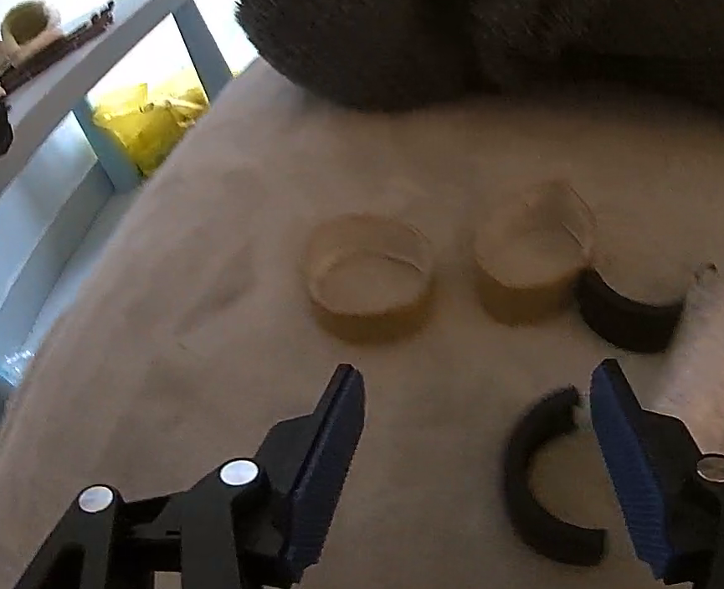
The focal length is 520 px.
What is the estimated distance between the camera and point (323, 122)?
0.913 ft

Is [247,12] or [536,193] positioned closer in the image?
[536,193]

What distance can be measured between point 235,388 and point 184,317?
4.7 cm

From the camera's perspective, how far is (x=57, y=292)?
42.48 inches

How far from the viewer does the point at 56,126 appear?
55.7 centimetres

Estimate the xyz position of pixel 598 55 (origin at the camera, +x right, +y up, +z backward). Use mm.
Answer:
(105, 109, -199)

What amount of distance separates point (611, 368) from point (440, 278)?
97 mm

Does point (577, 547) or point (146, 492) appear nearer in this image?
point (577, 547)

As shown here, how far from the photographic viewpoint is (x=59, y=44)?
2.060 feet

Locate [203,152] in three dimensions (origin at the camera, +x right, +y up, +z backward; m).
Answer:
(-0.100, 0.083, -0.298)

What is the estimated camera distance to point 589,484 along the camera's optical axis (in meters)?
0.129

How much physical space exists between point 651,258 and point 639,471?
12.3 centimetres

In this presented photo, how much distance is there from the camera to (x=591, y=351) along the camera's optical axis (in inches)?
6.18

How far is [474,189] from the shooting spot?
21.8 centimetres

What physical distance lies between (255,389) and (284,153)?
0.457 ft

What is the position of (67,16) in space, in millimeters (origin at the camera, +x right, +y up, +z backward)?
(-814, 662, -1035)

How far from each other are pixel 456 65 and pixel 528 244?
107 millimetres

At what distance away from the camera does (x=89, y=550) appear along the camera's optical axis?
6.3 cm

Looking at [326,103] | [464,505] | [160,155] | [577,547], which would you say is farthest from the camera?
[160,155]

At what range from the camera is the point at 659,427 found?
80mm

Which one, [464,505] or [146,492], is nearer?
[464,505]

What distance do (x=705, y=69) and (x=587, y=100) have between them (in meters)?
0.071

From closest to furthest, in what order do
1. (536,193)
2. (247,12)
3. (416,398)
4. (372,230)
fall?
(416,398)
(536,193)
(372,230)
(247,12)
